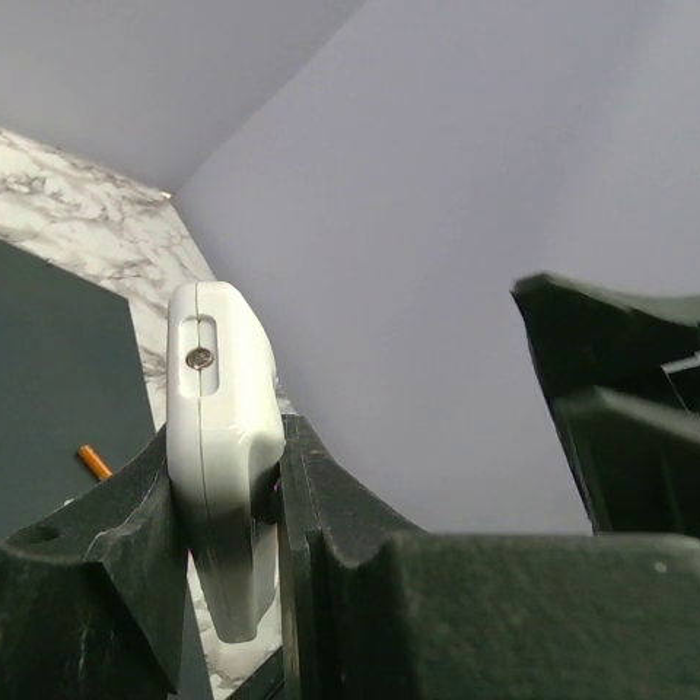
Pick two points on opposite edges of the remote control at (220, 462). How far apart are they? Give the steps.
Real size ~ 2.0 cm
Edge pixels: (166, 462), (279, 462)
Apparent size = 279 - 166 = 113 px
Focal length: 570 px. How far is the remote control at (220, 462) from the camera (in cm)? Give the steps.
Depth = focal length * real size / apparent size = 570 * 2.0 / 113 = 10.1 cm
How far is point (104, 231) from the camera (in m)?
0.787
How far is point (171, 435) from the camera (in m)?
0.100
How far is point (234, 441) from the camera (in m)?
0.096
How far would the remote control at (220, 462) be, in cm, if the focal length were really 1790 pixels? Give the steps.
Depth = focal length * real size / apparent size = 1790 * 2.0 / 113 = 31.7 cm
